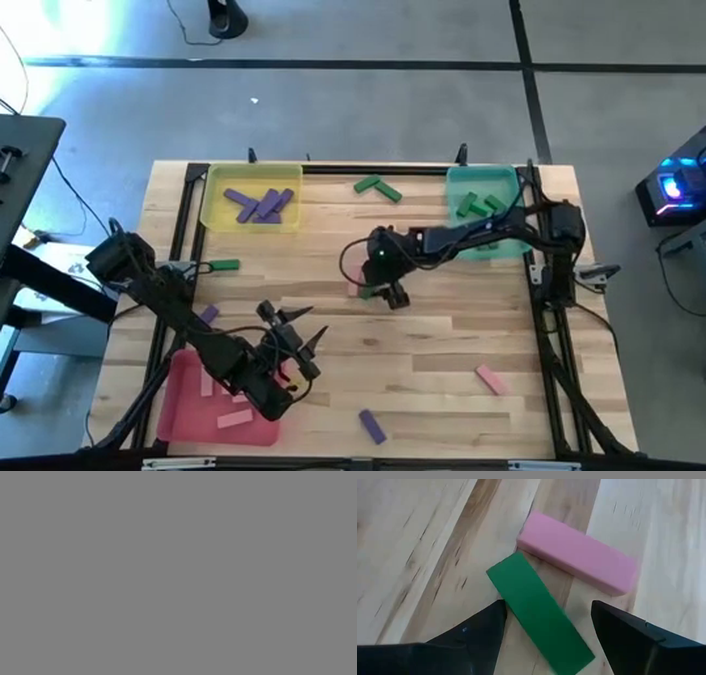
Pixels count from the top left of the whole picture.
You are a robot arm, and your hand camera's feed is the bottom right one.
how much do we translate the arm in the plane normal to the approach direction to target the pink block @ <578, 558>
(A) right by 0.012 m, up by 0.032 m (B) right by 0.012 m, down by 0.032 m
Answer: (A)
How far is the green block @ <539, 612> from the end of the gripper fingers?
(A) 0.005 m (B) 0.021 m (C) 0.010 m (D) 0.002 m
Answer: (B)
